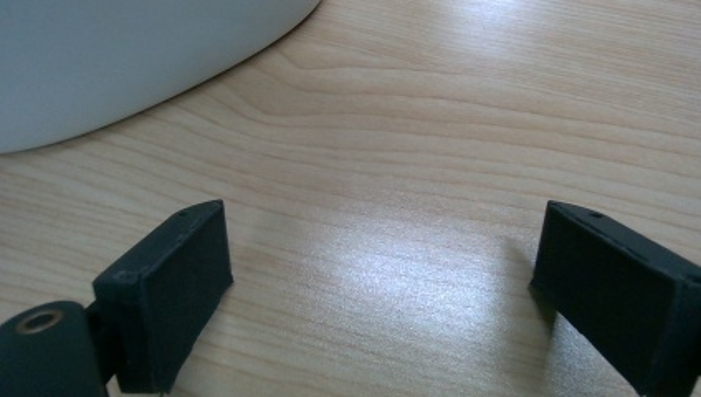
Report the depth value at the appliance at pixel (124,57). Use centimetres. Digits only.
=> 10.6
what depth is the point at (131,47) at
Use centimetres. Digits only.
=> 10.6
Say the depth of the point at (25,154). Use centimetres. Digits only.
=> 12.1
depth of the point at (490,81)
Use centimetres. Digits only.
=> 13.4
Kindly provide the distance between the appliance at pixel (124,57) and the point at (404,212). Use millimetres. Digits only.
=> 96
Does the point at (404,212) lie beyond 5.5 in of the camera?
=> no
